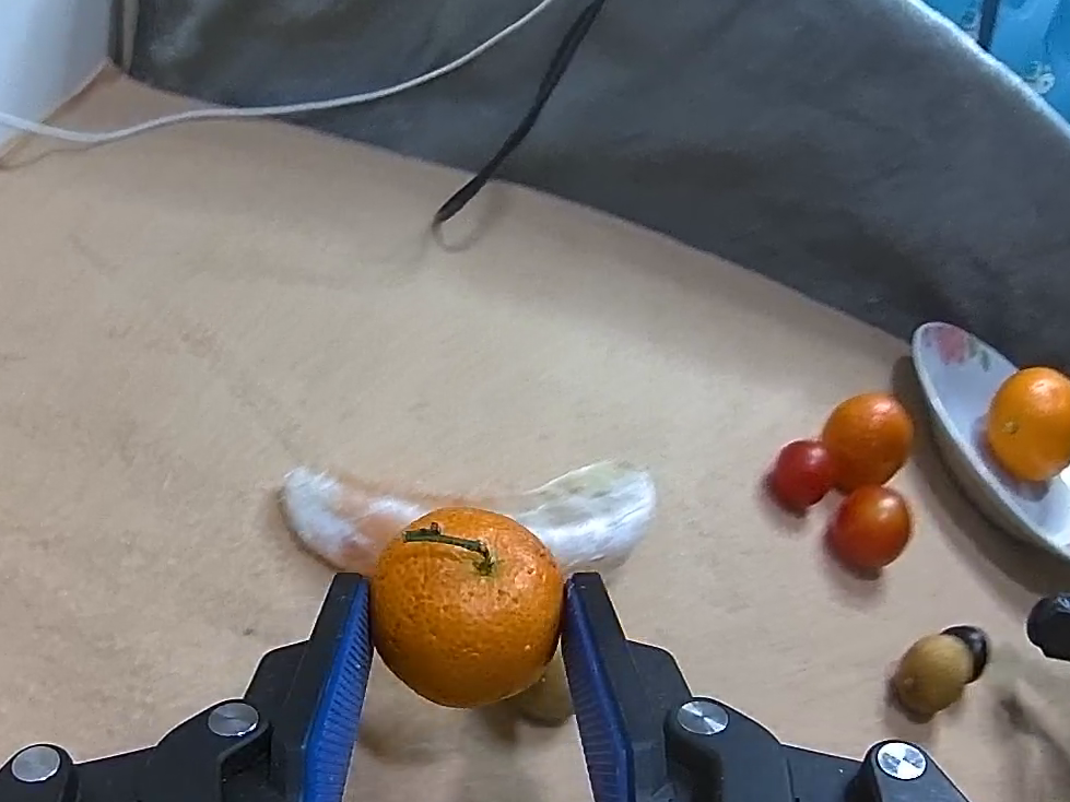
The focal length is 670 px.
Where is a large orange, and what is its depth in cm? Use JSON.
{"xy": [466, 591], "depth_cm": 10.7}
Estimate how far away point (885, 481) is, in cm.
24.0
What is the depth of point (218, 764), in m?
0.069
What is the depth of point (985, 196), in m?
0.294
